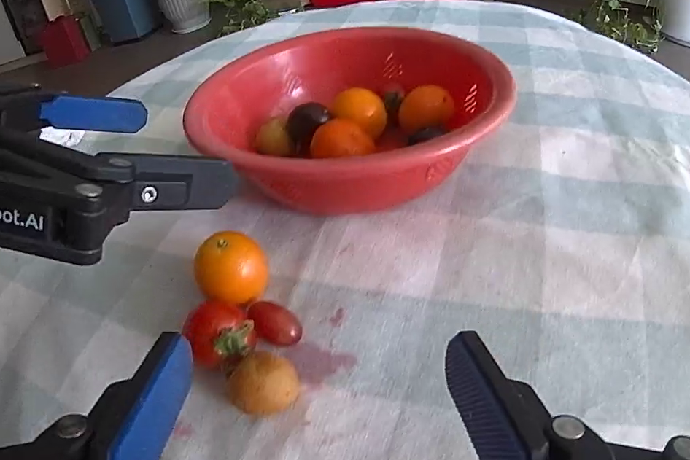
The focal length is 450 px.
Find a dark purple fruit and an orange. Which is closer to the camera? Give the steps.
Dark purple fruit: pixel (308, 116), depth ≈ 27.3 cm
Orange: pixel (232, 270), depth ≈ 20.0 cm
Comparison: 20.0 < 27.3
Closer: orange
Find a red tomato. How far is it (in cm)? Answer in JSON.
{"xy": [219, 333], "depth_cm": 17.7}
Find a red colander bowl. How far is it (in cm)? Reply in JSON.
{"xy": [288, 73], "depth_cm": 32.8}
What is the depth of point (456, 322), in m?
0.191
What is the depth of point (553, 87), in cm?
32.5
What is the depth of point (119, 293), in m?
0.238
